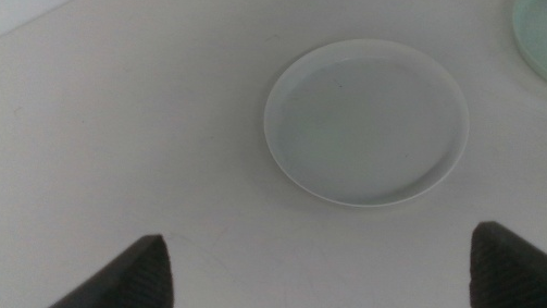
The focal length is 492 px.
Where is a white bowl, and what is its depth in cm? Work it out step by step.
Pixel: (366, 121)
Edge pixels: (263, 123), (469, 123)
Apparent size = 469 - 263 = 206 px
Real size ~ 19.1 cm
Depth = focal length * real size / apparent size = 492 * 19.1 / 206 = 45.6 cm
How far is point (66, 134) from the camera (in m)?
0.486
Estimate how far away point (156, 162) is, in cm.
46.4
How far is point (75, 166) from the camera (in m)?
0.463
